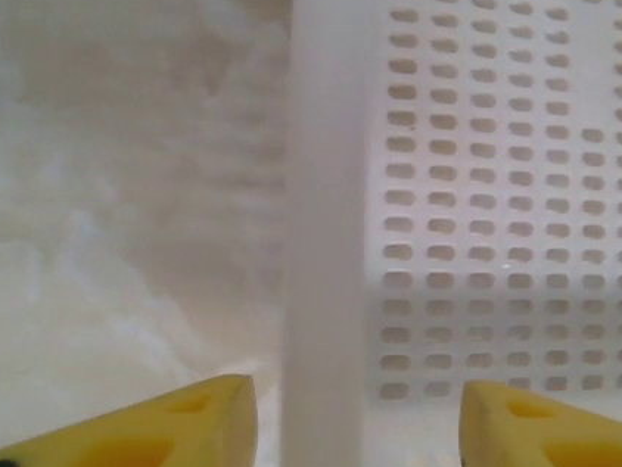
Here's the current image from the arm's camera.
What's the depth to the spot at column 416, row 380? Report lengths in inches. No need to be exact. It's 8 inches away.
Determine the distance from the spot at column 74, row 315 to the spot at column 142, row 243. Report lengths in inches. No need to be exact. Looks like 1 inch.
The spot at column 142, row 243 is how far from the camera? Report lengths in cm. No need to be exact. About 19 centimeters from the camera.
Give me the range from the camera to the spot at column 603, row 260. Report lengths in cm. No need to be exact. The depth is 21 centimeters.
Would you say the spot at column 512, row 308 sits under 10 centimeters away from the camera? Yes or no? No
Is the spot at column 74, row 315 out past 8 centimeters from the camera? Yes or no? Yes
